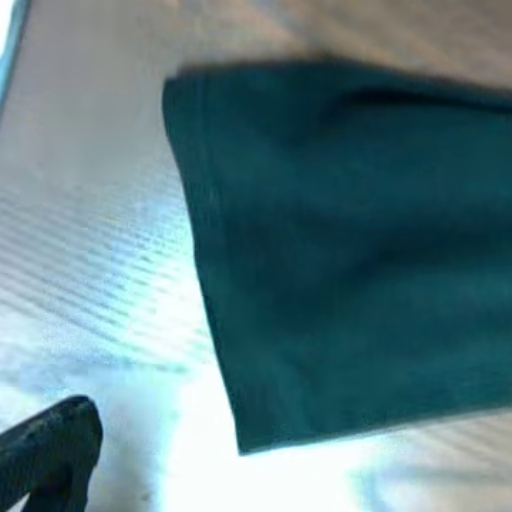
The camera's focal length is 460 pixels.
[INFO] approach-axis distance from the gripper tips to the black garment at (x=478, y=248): 14.8 centimeters.
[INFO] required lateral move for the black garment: Right.
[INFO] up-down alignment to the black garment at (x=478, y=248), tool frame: 3.0 centimeters down.
